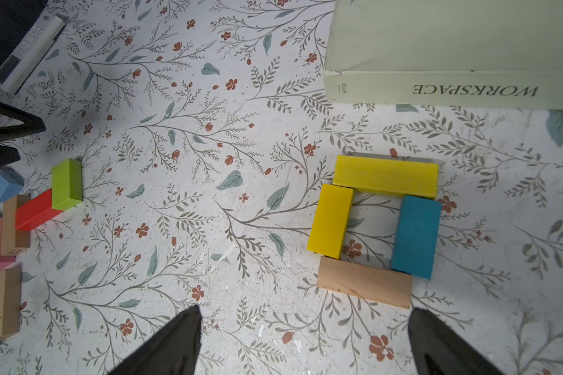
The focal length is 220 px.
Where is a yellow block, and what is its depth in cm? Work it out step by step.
Position in the image: (329, 221)
Edge pixels: (314, 216), (347, 224)
Size in the image = √((347 - 314)² + (224 - 216)²) = 34 px
True size ≈ 3.0 cm
Distance from the camera = focal length × true size / size in the image = 220 × 3.0 / 34 = 19.4 cm
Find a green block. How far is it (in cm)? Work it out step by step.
Position in the image: (67, 196)
Edge pixels: (66, 159), (66, 209)
Size in the image = 209 - 159 = 50 px
True size ≈ 6.5 cm
Distance from the camera = focal length × true size / size in the image = 220 × 6.5 / 50 = 28.6 cm
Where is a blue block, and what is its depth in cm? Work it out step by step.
Position in the image: (420, 214)
Edge pixels: (410, 274), (423, 198)
Size in the image = √((423 - 410)² + (274 - 198)²) = 77 px
True size ≈ 6.0 cm
Distance from the camera = focal length × true size / size in the image = 220 × 6.0 / 77 = 17.1 cm
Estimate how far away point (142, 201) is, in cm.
27.4
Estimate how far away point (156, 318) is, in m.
0.231
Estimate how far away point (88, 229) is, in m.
0.282
